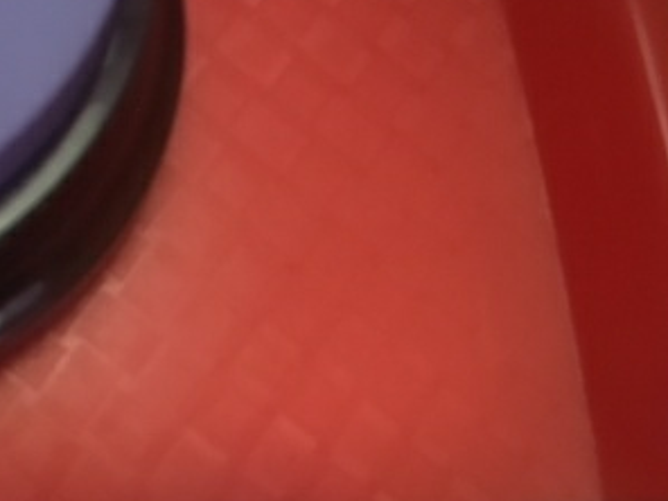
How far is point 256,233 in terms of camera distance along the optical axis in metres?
0.095

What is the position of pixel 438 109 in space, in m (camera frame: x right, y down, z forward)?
(0.014, -0.019, 0.108)

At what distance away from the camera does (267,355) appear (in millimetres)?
93

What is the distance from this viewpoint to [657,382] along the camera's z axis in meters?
0.106

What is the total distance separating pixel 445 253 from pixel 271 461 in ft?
0.120

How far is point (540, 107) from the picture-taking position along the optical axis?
0.114 meters

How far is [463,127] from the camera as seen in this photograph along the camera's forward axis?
10.9cm

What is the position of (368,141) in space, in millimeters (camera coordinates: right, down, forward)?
(5, -14, 103)

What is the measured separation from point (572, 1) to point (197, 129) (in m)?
0.056

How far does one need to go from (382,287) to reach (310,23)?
1.41 inches

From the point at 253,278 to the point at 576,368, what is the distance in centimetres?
4.8

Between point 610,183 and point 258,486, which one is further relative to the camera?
point 610,183

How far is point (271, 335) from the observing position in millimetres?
93

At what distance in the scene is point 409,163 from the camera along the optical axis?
10.5cm

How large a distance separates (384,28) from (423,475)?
2.35 inches

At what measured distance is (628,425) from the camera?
10.7 centimetres

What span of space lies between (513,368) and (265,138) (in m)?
0.046

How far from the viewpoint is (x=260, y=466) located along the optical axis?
0.089 m

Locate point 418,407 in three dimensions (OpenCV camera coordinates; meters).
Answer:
(0.011, 0.020, 0.099)
